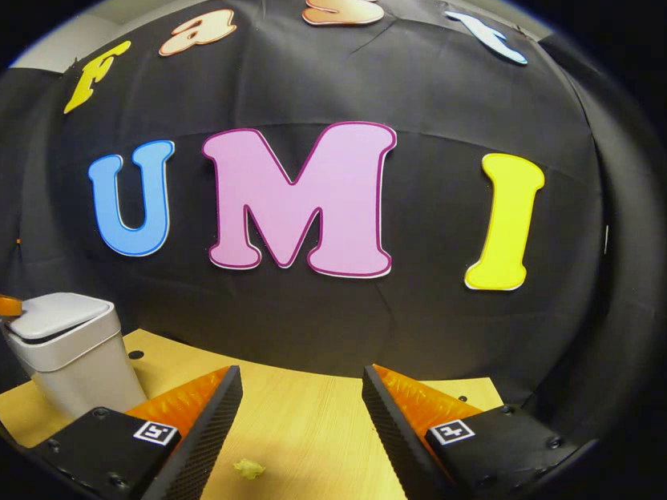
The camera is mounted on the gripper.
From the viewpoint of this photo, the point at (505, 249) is 40 cm away.
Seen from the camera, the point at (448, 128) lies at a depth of 36 cm.
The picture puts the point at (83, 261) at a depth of 50 cm.
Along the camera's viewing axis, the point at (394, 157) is 38 cm out.
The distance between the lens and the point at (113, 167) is 41 cm.
